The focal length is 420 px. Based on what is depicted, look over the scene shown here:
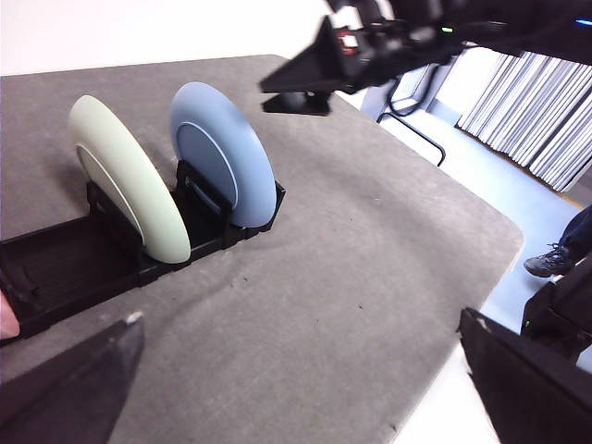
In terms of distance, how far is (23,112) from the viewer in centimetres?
64.2

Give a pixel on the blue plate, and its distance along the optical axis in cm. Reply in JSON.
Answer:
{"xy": [223, 153], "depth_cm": 47.2}

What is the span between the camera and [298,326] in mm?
527

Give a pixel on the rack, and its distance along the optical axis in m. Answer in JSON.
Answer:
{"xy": [55, 268], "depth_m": 0.467}

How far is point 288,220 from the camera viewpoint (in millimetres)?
674

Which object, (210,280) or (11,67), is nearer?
(210,280)

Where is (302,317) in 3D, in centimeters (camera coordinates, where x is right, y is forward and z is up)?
(-0.2, 53.9, -12.3)

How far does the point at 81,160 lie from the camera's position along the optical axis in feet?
1.49

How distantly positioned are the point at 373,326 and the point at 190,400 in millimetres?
261

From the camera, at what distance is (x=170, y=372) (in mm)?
430

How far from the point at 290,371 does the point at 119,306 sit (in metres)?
0.20

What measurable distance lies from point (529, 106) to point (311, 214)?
322.9 centimetres

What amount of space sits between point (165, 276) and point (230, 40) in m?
0.71

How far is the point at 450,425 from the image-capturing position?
19.79 inches

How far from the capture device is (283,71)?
0.38m

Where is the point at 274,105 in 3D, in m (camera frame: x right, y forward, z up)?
(-0.031, 0.447, 0.124)

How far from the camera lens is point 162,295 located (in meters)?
0.49

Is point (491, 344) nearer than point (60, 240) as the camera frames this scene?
Yes

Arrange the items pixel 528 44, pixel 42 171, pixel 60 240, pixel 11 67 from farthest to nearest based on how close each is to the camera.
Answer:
1. pixel 11 67
2. pixel 42 171
3. pixel 60 240
4. pixel 528 44
